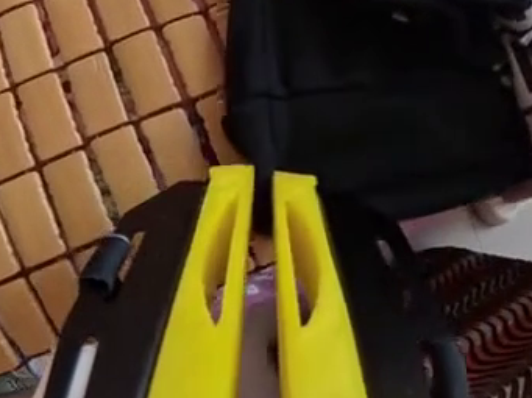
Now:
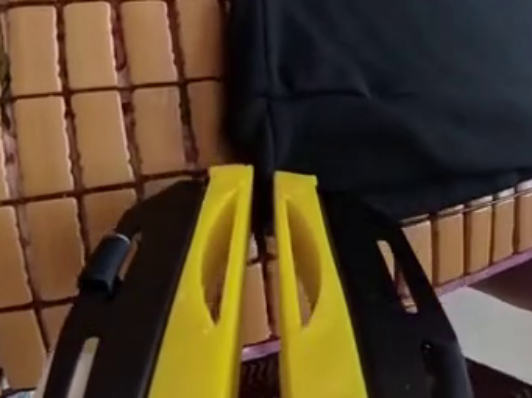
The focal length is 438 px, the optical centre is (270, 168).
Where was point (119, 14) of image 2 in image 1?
[43, 10]
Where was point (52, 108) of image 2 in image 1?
[4, 103]
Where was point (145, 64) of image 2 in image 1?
[72, 42]
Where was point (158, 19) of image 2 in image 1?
[75, 1]
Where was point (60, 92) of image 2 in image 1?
[8, 89]
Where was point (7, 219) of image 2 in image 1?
out of view
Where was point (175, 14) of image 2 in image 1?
out of view
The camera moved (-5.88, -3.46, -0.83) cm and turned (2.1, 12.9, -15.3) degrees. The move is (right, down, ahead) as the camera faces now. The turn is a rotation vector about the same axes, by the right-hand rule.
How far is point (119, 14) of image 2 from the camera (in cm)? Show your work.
In image 1: (43, 10)
Lens distortion: too large to triangulate
Estimated depth: about 16.5 cm
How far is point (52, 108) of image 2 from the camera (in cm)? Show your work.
In image 1: (4, 103)
Lens distortion: too large to triangulate
Estimated depth: about 15.1 cm
